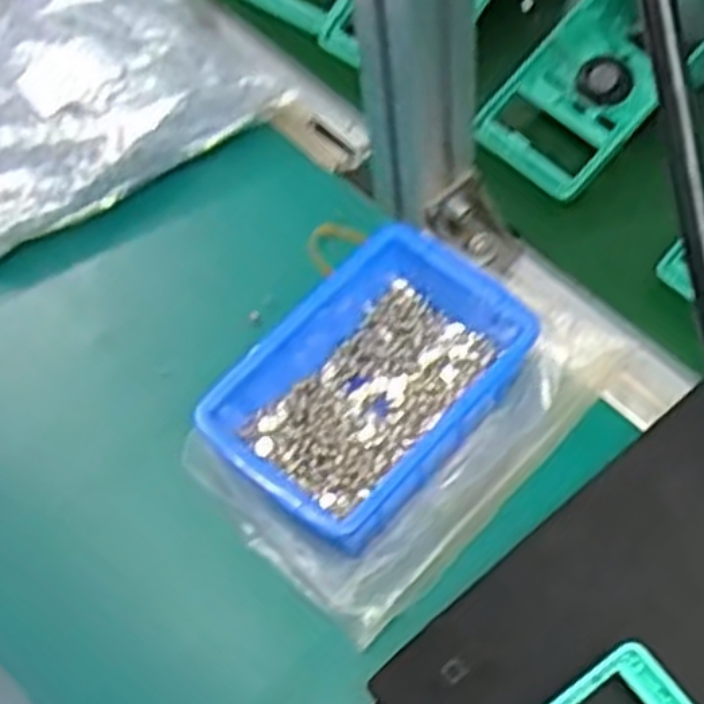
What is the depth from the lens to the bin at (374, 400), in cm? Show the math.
Edge pixels: (475, 262), (260, 493)
True span across the line of sight ≈ 15.6 cm
Span in pixels = √((475 − 260)² + (493 − 262)²) = 316 px
Focal length ≈ 1010 px
Distance from the camera = focal length × true span / span in pixels = 1010 × 15.6 / 316 = 49.9 cm
